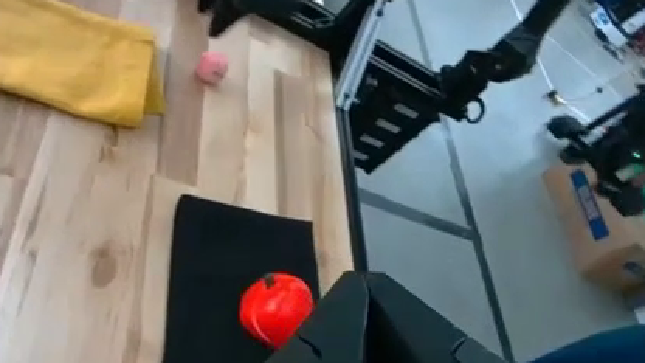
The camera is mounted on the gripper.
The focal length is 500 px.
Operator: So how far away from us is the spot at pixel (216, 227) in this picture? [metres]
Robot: Roughly 0.447 metres.
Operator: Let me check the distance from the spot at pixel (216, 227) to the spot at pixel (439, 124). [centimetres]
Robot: Close to 259.2 centimetres.
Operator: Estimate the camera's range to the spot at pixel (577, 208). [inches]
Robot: The camera is 118.6 inches from the spot at pixel (577, 208).
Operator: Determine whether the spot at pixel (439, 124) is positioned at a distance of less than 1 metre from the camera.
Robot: no
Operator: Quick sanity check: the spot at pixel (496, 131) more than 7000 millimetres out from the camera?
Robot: no
